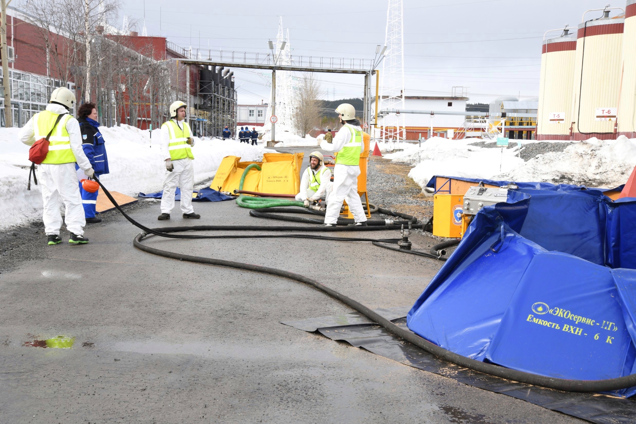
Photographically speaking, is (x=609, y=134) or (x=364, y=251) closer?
(x=364, y=251)

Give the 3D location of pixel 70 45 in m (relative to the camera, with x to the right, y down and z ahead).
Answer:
(-13.99, -9.43, 32.38)

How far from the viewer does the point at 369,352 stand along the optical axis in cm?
420

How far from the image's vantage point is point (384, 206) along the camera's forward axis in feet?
43.0

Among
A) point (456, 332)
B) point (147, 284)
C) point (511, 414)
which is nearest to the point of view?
point (511, 414)

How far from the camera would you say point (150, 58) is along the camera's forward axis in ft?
154

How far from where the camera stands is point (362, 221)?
10180mm

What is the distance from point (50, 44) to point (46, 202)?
89.4ft

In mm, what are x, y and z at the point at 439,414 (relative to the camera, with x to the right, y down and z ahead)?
(681, 1135, 3219)

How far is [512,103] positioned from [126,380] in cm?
7461

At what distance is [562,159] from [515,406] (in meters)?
14.7

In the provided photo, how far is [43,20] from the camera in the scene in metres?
30.2

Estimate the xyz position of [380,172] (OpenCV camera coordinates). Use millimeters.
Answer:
(2754, -1725, 25219)

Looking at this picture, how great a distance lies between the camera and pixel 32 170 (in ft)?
29.7

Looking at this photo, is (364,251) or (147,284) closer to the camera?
(147,284)

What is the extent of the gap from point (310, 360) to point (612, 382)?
1882 millimetres

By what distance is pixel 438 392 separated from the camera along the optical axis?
3.51m

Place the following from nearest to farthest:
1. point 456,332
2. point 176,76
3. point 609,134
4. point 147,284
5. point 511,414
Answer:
1. point 511,414
2. point 456,332
3. point 147,284
4. point 609,134
5. point 176,76

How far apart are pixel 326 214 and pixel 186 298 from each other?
16.4 feet

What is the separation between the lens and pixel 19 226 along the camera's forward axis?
9.17 m

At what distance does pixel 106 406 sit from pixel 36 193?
854cm

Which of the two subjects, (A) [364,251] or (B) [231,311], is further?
(A) [364,251]

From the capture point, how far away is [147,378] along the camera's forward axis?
3.60 meters
